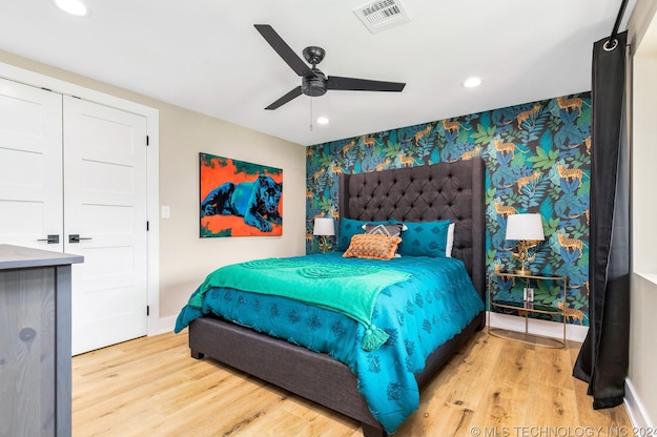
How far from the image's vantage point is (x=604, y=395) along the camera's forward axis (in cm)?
181

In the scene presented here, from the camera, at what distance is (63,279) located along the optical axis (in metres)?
0.83

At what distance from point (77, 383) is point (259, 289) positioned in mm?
1361

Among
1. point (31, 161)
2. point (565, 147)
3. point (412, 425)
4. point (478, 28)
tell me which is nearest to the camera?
point (412, 425)

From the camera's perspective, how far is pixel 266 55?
7.35ft

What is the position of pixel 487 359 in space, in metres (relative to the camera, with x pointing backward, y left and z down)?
(-2.50, -1.23, 1.10)

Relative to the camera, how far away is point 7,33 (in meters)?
2.04

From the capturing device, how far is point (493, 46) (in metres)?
2.15

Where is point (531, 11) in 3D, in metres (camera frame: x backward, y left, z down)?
(-1.79, -1.12, -1.14)

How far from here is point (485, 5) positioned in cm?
175

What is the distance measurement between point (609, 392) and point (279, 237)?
3.43 metres

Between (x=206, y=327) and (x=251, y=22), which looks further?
(x=206, y=327)

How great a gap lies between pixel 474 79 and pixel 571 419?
238cm

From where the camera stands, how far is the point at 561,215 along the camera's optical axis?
297cm

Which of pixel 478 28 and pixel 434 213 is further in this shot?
pixel 434 213

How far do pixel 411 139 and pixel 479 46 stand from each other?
67.1 inches

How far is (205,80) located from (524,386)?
10.6 ft

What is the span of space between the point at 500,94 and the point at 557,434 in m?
2.59

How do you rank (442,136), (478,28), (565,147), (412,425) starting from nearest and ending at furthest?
(412,425) < (478,28) < (565,147) < (442,136)

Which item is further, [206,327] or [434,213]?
[434,213]

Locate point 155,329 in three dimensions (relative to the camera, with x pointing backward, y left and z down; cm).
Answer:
(-304, 166, 106)

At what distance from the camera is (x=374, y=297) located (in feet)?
5.48

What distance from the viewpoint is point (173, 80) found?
2654mm
